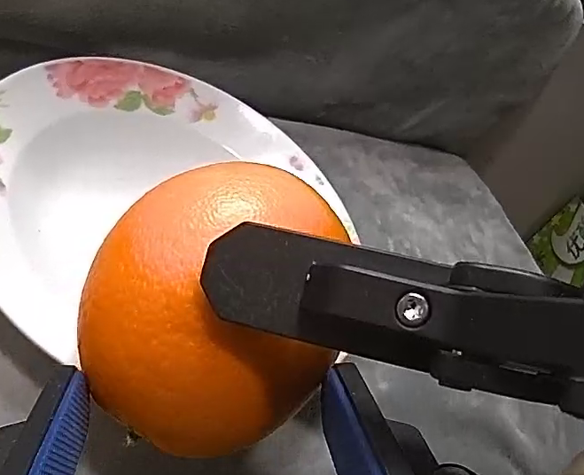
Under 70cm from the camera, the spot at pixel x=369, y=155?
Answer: Yep.
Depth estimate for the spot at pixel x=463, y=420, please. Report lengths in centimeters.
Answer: 26.1cm.
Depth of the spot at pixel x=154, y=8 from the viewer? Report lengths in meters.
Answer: 0.251m.
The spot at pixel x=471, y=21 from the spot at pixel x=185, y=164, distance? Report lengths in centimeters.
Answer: 24.6cm.
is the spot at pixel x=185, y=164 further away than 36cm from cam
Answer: Nope.
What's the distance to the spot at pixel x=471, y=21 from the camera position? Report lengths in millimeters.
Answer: 365mm.
